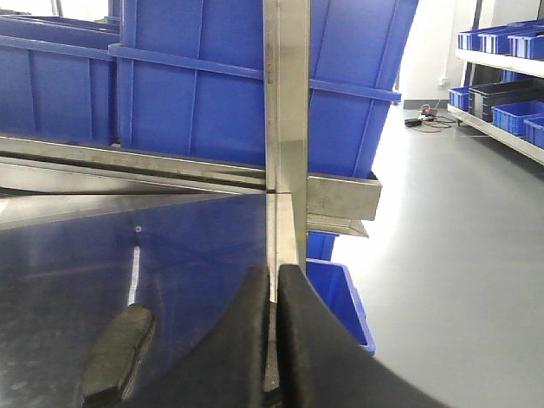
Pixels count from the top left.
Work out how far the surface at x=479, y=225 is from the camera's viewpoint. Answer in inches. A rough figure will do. ~89 inches.
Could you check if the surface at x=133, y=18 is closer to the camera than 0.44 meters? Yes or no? No.
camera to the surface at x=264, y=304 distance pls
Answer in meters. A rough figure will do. ~0.10 meters.
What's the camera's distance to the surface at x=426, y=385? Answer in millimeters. ~1323 millimeters.
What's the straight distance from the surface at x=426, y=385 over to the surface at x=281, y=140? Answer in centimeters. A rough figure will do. ~105 centimeters.
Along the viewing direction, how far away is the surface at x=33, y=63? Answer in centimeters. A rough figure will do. ~70 centimeters.
